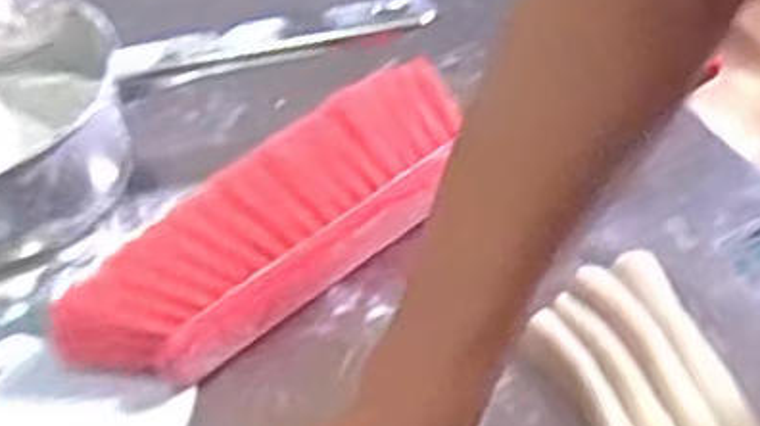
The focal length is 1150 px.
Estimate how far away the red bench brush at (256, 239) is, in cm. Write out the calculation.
Edges: (74, 366), (454, 95)
Actual size across the view: about 24.9 cm
Size in the image = sqrt((454 - 74)^2 + (366 - 95)^2) = 467 px
Depth = focal length * actual size / size in the image = 1150 * 24.9 / 467 = 61.3 cm
